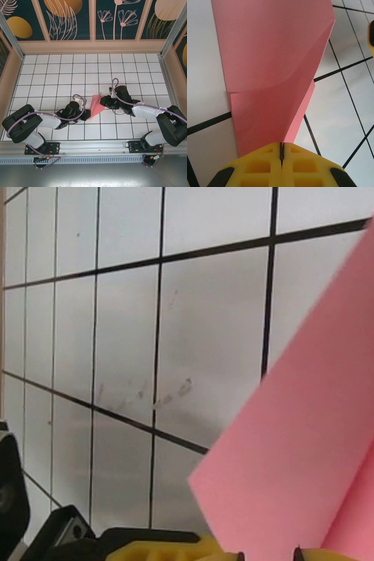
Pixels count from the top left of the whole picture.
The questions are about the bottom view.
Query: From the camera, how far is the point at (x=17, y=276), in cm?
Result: ~58.2 centimetres
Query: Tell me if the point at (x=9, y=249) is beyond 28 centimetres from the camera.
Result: Yes
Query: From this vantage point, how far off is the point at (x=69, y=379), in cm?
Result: ~43.5 centimetres
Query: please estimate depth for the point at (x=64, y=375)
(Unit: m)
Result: ~0.445 metres
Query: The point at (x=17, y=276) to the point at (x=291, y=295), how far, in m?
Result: ~0.452 metres
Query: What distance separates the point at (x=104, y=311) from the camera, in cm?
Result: ~36.6 centimetres
